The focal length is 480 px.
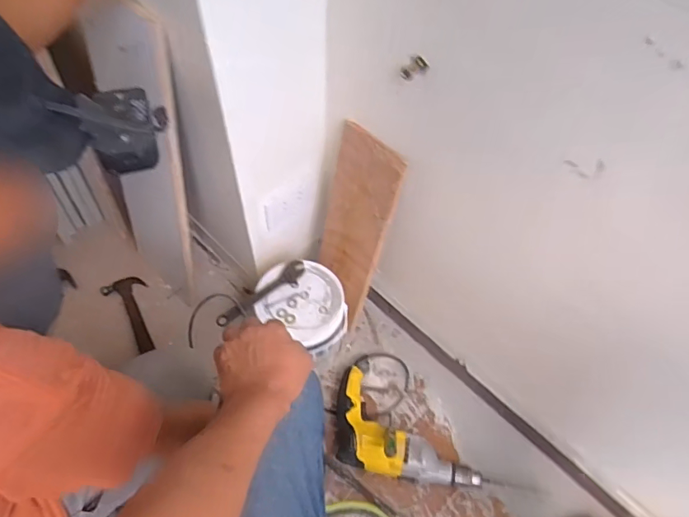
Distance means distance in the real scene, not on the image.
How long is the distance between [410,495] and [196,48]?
2.807ft

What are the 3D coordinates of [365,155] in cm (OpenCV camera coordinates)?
(3.6, -17.5, 80.4)

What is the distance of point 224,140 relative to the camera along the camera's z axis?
73.0 centimetres

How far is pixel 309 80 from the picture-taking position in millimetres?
770

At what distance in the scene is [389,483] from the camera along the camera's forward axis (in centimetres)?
92.8

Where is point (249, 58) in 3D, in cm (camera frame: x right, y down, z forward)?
(-13.2, -27.9, 66.2)

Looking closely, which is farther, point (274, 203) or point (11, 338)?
point (274, 203)

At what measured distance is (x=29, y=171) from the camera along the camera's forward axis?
0.371m

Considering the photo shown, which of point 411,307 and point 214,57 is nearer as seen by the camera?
point 214,57

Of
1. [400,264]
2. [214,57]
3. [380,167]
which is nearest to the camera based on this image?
[214,57]

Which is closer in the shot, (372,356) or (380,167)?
(380,167)

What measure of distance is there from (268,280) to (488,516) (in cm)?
61.6

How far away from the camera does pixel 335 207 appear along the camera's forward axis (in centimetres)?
91.8

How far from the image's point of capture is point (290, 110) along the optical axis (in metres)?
0.785

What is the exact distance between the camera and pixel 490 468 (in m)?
0.982

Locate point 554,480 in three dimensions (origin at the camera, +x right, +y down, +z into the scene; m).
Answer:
(0.403, 0.427, 0.915)

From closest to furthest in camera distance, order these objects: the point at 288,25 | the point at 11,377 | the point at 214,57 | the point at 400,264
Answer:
the point at 11,377 < the point at 214,57 < the point at 288,25 < the point at 400,264

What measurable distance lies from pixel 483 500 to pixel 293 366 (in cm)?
62.5

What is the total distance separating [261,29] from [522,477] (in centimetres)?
93.8

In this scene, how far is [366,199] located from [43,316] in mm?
616

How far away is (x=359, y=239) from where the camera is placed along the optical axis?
910 millimetres

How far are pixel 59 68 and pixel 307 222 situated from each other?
53.2 cm

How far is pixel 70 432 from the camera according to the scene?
45.8 centimetres
